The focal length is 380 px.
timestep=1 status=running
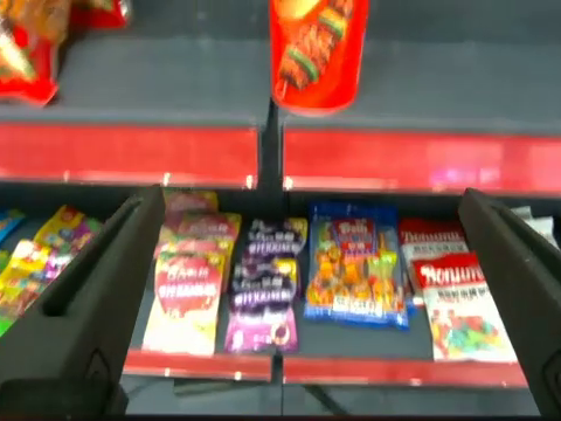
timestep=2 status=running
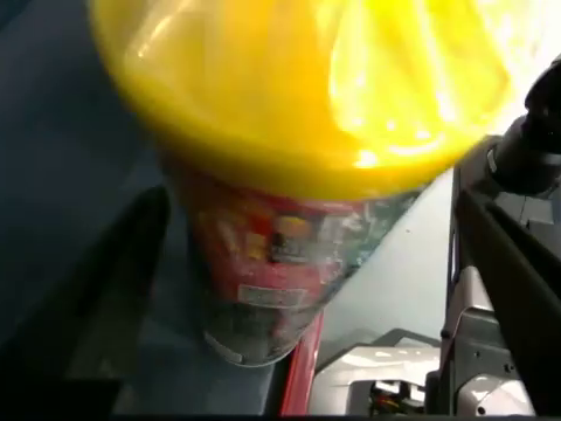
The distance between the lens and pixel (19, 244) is 0.224 m.
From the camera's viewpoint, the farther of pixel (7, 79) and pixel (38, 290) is pixel (7, 79).
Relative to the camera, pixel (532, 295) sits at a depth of 0.088 m.
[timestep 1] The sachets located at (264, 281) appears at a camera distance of 0.622 m.
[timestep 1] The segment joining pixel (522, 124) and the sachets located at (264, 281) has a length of 0.446 m.
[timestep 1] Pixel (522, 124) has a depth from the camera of 0.258 m.
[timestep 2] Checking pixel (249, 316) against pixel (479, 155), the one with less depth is pixel (249, 316).
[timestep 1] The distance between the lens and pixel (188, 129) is 0.269 m.
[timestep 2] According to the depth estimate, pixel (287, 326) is 0.135 m from the camera.
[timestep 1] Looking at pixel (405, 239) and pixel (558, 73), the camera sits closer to pixel (558, 73).
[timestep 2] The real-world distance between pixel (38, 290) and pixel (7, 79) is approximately 0.167 m.
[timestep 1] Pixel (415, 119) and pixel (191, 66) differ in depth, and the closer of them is pixel (415, 119).
